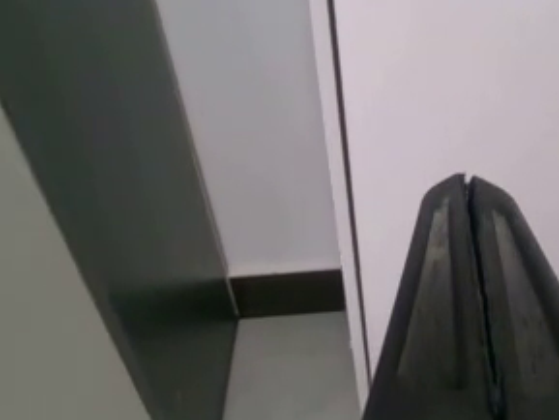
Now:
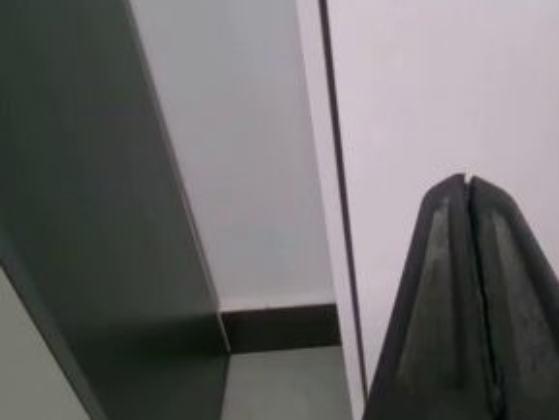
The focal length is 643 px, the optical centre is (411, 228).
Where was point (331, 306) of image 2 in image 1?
[336, 273]
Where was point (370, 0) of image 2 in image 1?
out of view
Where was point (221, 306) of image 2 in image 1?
[230, 272]
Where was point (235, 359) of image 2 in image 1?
[243, 323]
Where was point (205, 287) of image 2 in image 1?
[216, 254]
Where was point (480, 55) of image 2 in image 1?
[461, 8]
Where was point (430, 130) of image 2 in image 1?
[419, 76]
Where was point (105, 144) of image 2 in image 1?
[130, 107]
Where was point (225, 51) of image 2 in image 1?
[235, 28]
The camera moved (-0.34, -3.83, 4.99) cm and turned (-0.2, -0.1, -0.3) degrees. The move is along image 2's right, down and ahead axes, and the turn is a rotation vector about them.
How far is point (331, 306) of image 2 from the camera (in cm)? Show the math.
In image 1: (336, 273)
Lens distortion: small
Corrected for the turn = (336, 273) rotated by (0.2, 0.1, 0.3) degrees = (337, 270)
Parallax in y = 270 - 306 = -36 px
Pixels from centre = 270 - 228 = 42 px
Depth = (focal length * move down - pixels from centre * move ahead) / parallax = (643 * (-3.83) - 42 * 4.99) / (-36) = (-2462.69 - 209.58) / (-36) = -2672.27 / (-36) = 74.2 cm
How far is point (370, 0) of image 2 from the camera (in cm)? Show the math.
In image 1: out of view, so can't triangulate
Estimated depth: about 25.3 cm
